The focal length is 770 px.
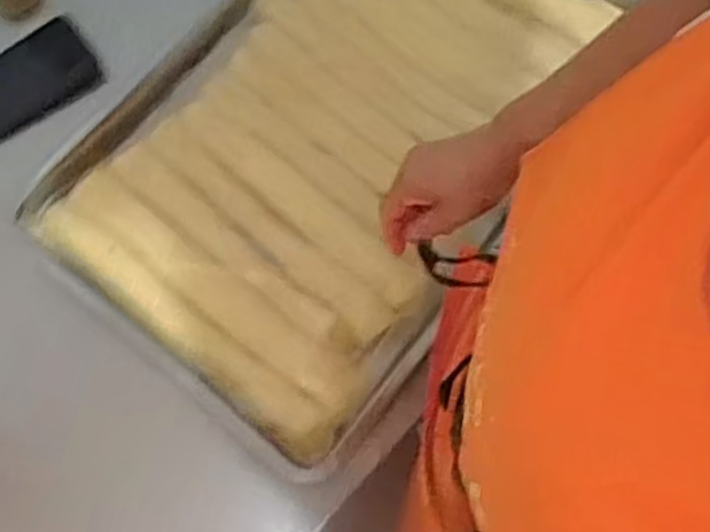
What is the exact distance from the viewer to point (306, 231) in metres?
0.73

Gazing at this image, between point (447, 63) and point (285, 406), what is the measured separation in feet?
1.26

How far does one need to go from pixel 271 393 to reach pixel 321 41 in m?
0.37

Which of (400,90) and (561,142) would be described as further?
(400,90)

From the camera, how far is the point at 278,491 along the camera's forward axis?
68.4 cm

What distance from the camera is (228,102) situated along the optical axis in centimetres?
76.5

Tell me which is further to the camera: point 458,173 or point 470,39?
point 470,39

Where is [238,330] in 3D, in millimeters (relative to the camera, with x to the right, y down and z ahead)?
(-107, 59, 690)

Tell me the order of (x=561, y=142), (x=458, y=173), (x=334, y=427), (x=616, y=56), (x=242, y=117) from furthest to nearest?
(x=242, y=117) → (x=334, y=427) → (x=458, y=173) → (x=616, y=56) → (x=561, y=142)

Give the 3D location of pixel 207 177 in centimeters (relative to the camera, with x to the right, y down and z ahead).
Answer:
(-14.5, -8.6, 74.1)

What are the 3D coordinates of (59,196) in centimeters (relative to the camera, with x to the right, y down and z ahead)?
(-28.3, -6.6, 71.7)

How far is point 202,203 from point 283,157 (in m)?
0.09

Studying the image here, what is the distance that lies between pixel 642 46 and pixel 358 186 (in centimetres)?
32.2

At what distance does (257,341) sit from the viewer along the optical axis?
2.259ft

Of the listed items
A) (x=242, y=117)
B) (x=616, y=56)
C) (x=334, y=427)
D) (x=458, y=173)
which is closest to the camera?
(x=616, y=56)

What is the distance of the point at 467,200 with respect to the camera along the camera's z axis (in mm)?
586

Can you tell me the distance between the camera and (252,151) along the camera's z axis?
754 millimetres

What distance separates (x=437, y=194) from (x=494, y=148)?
0.191ft

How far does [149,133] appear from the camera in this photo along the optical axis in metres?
0.75

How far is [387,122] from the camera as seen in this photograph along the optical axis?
77.6cm

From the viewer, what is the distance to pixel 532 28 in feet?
2.58

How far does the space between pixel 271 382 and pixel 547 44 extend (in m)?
0.43

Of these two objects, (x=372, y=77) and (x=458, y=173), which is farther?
(x=372, y=77)
